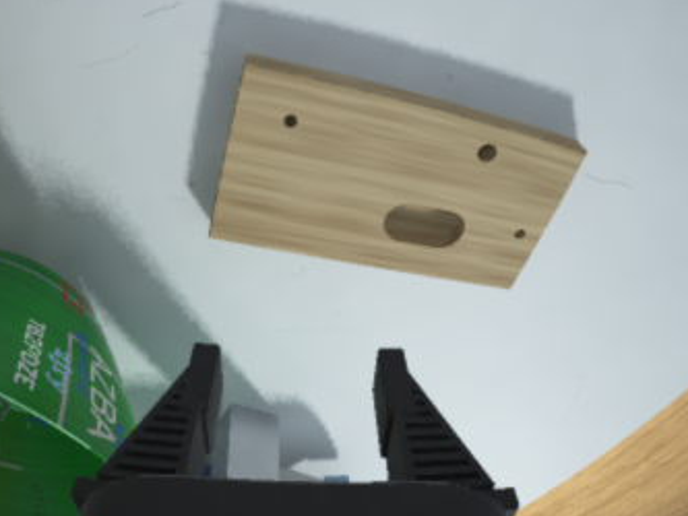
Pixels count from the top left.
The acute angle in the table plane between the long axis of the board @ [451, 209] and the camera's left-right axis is 17°.
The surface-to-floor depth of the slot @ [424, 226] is 0.6 centimetres.
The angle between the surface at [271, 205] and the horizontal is 0°.
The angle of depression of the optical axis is 50°.
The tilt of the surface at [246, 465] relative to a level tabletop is 90°.
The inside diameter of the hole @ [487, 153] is 0.7 centimetres.
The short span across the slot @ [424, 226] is 1.6 centimetres.
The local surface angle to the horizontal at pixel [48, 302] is 64°.
